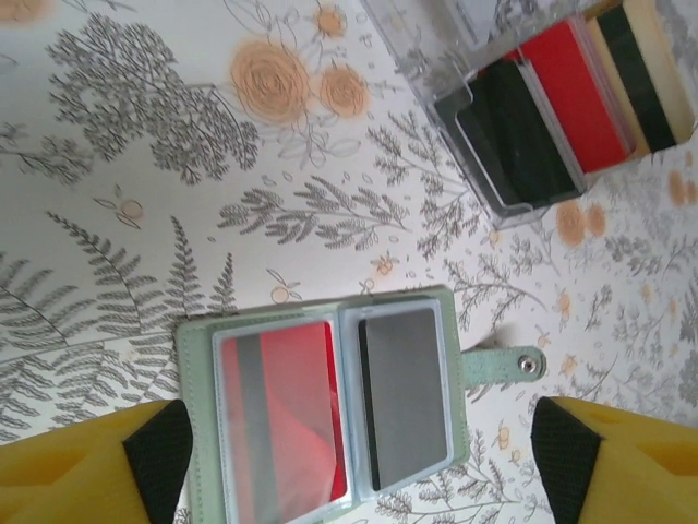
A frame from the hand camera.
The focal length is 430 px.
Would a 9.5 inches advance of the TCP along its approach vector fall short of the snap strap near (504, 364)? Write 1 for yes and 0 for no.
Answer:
0
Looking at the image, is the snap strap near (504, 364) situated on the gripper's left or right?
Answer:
Right.
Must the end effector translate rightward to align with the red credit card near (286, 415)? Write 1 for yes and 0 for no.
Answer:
0
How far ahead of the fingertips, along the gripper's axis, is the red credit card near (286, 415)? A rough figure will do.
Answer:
3 inches.
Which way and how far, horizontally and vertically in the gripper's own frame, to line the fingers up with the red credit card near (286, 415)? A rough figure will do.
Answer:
1 inch to the left, then 3 inches down.
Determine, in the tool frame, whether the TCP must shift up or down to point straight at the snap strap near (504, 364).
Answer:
You'd move down.
